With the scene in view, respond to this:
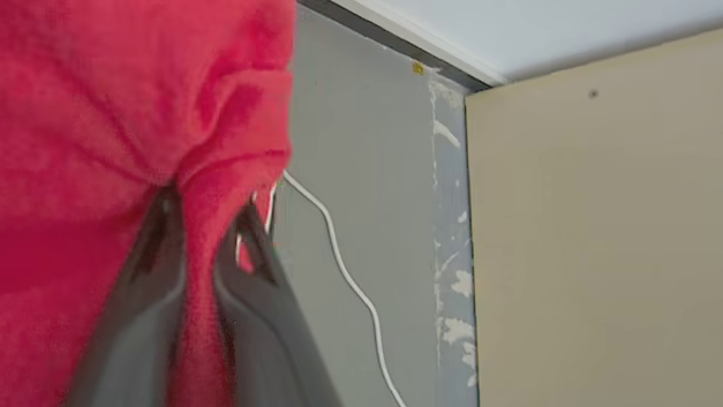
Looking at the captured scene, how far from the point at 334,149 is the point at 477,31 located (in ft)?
0.99

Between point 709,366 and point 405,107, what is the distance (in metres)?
0.54

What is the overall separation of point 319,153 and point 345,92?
122 mm

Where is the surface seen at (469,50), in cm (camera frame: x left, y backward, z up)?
(-17.1, -98.6, 25.3)

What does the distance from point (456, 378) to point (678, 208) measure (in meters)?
0.41

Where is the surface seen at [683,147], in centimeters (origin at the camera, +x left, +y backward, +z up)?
(-43.2, -89.5, 8.0)

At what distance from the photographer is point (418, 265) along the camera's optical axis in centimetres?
94.3

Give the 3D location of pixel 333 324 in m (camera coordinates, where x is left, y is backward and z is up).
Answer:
(0.040, -0.785, -0.164)

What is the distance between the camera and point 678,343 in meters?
0.86

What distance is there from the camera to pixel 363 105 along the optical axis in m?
0.91

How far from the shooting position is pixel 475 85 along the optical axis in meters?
1.10

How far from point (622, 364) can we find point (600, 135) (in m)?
0.33

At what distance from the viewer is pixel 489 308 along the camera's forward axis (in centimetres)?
100.5

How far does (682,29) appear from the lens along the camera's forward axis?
0.95 metres

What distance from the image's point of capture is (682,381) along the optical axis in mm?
848

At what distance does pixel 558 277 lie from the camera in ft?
3.15

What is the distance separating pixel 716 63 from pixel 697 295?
314mm

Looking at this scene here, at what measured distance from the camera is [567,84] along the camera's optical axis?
3.269ft
